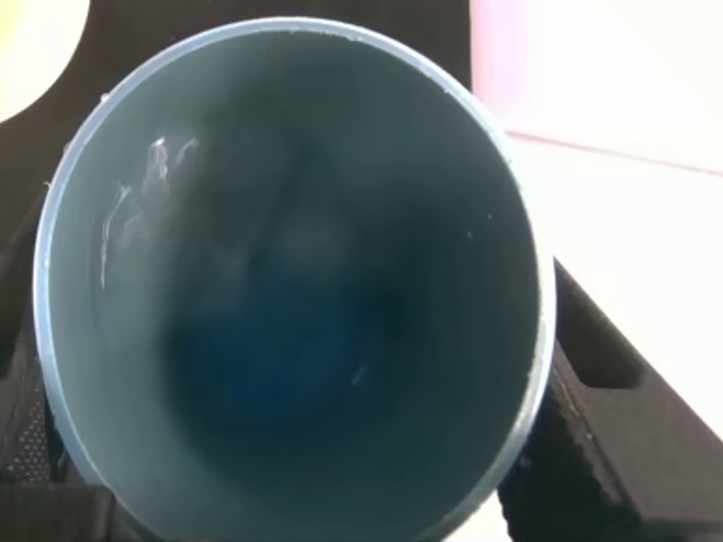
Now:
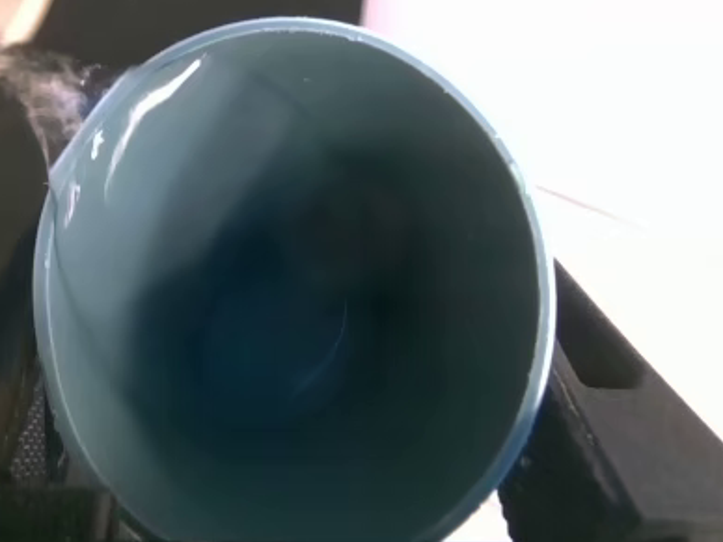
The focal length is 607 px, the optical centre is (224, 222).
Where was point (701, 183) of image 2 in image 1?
out of view
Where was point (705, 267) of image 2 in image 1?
out of view
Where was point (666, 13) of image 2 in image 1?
out of view
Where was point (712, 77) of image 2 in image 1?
out of view
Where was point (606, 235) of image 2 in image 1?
out of view
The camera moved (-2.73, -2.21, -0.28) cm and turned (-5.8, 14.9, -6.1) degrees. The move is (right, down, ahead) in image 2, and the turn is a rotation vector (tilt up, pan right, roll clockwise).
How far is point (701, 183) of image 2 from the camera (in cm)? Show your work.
Same point in image 1: out of view, so can't triangulate
Depth by eye ~ 42.5 cm
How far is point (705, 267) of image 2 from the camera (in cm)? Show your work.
Same point in image 1: out of view, so can't triangulate
Depth by eye ~ 44.6 cm
